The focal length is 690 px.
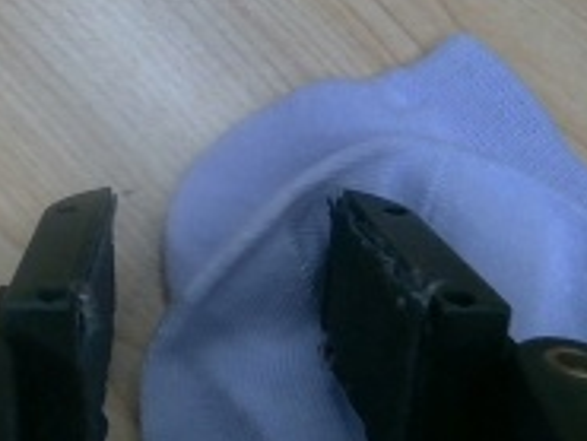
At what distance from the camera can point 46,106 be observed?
0.116m

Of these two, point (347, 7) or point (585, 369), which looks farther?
point (347, 7)

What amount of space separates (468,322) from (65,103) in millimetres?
78

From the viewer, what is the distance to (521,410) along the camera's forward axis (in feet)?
0.229

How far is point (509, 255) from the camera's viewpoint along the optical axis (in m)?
0.103

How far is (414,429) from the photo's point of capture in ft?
0.254

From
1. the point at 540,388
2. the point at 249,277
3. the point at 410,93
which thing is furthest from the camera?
the point at 410,93

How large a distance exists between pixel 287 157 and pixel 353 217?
0.016 m

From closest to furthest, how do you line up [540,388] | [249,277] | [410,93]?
[540,388] < [249,277] < [410,93]

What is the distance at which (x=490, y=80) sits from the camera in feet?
0.441

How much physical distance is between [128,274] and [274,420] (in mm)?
32

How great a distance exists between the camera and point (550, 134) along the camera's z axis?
13.4 cm

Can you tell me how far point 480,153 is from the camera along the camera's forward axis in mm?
109

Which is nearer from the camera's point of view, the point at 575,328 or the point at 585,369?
the point at 585,369

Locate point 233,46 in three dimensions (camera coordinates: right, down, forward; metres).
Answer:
(-0.011, -0.032, 0.127)

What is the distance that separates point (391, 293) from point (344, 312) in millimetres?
13

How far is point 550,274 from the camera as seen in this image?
0.338ft

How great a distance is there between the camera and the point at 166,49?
0.124 m

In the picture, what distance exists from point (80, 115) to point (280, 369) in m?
0.057

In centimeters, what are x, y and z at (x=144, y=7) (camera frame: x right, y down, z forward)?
(-2.8, -4.0, 12.6)

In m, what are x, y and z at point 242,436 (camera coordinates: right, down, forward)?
(-0.007, 0.028, 0.090)

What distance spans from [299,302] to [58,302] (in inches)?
1.54

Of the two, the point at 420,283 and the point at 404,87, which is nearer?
the point at 420,283
